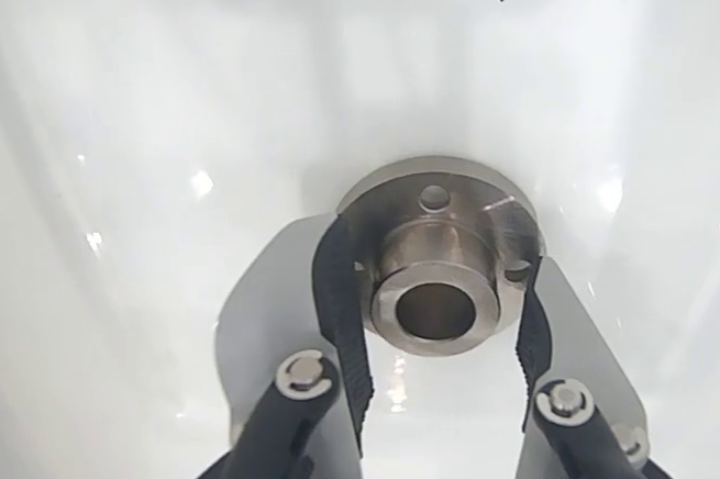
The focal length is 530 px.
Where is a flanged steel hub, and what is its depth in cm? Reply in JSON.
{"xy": [440, 303], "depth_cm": 13.1}
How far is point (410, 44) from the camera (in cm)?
10.8
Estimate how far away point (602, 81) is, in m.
0.11
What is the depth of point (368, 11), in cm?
10.3
